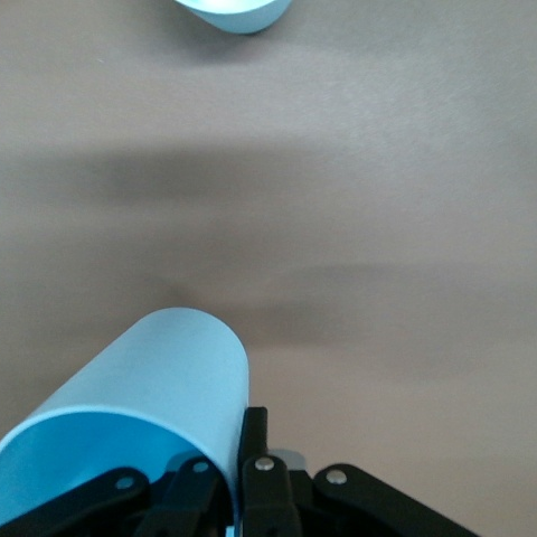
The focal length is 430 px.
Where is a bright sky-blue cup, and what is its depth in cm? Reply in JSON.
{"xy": [163, 394], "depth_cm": 12.1}
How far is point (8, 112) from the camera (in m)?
0.235
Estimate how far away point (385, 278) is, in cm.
26.1
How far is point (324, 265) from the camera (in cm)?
26.0
